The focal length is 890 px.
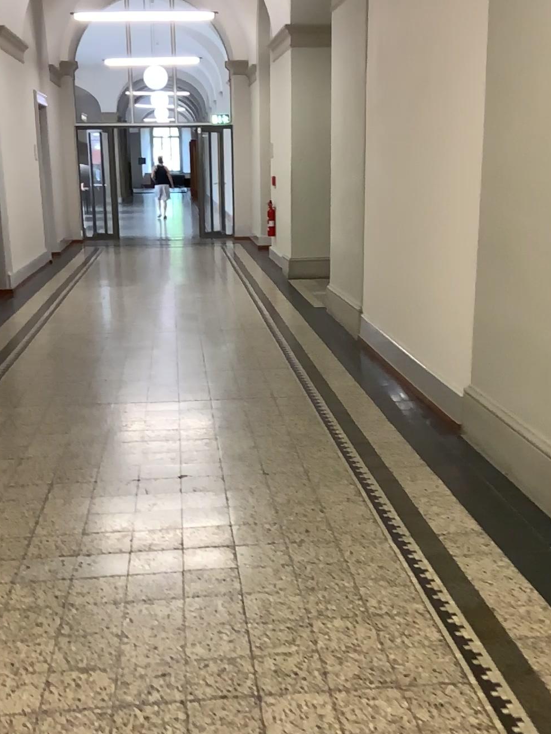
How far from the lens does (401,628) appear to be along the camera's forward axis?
284 centimetres

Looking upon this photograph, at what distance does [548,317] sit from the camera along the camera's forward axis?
12.3 ft

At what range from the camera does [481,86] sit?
445 cm

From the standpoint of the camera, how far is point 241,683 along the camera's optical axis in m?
2.54

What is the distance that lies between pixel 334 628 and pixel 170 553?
2.67 ft

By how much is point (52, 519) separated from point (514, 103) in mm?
2743

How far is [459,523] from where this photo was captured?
365cm

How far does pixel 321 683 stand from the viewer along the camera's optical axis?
2540mm

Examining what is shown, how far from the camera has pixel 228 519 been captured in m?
3.71

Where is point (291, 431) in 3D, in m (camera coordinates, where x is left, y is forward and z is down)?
(-0.09, 4.89, 0.35)

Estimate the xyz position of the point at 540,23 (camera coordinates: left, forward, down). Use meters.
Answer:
(-1.10, 3.73, -1.42)

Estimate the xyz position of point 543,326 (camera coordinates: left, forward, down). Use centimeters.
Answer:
(-114, 380, -17)

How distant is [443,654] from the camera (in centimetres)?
269

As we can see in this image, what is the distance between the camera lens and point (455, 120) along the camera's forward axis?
187 inches
